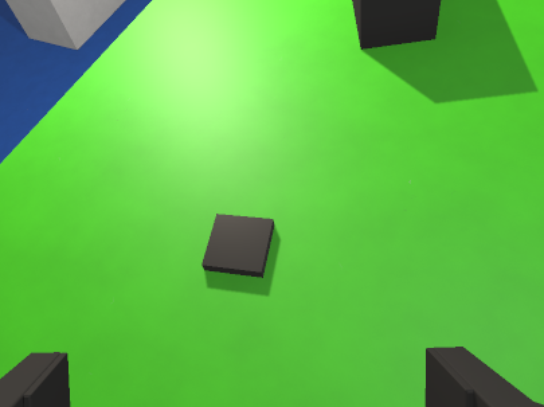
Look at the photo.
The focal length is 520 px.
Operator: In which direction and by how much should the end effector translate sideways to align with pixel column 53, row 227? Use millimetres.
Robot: 182 millimeters left
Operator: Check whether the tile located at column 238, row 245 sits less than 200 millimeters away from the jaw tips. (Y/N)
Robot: N
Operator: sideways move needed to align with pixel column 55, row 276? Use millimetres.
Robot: 167 millimeters left
